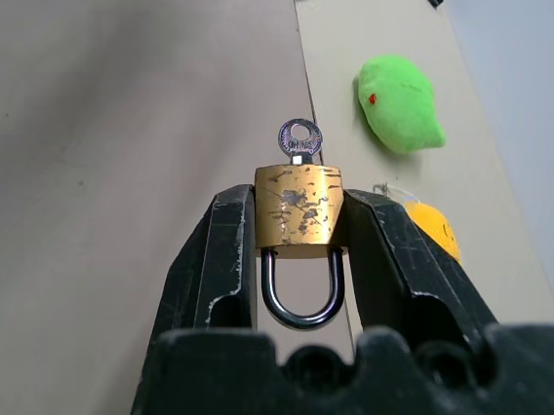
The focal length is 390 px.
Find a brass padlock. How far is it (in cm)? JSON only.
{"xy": [298, 195], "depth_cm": 9.5}
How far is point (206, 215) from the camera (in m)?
0.09
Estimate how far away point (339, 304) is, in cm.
9.1
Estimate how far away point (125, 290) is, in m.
0.17
